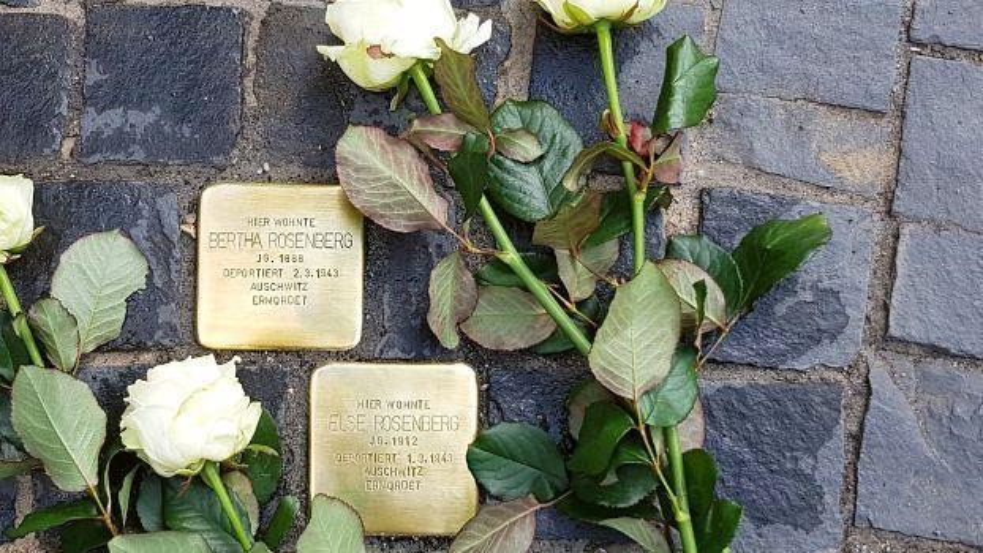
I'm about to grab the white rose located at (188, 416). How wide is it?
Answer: 7.6 centimetres
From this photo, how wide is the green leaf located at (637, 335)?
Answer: 4.1 centimetres
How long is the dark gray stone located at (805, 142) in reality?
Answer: 11.2 centimetres
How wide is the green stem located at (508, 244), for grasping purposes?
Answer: 0.8 centimetres
